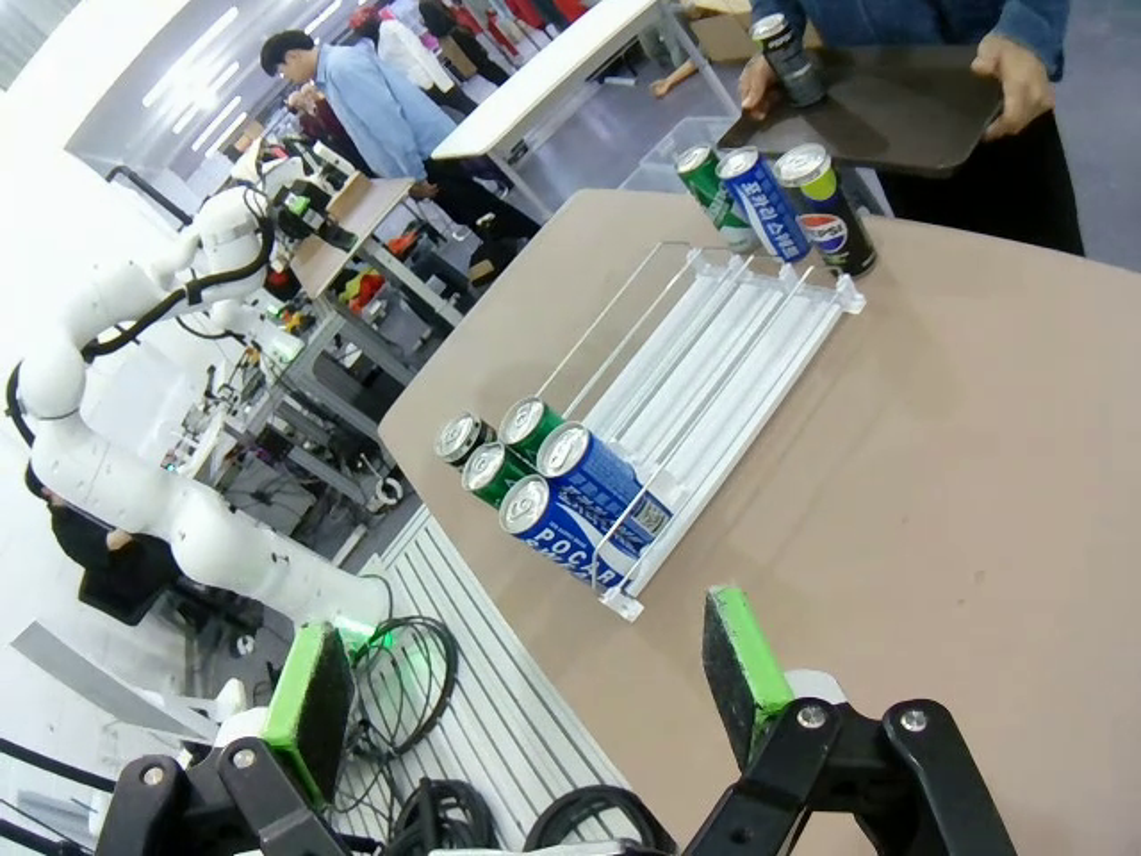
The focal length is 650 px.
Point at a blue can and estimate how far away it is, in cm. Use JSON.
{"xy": [592, 480], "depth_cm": 51.3}
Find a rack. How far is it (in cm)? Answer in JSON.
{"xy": [687, 382], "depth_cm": 67.4}
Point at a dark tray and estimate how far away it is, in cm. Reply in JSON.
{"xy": [904, 107], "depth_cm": 61.6}
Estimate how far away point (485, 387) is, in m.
0.963
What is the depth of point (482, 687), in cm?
83.5
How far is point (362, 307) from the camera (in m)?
4.102
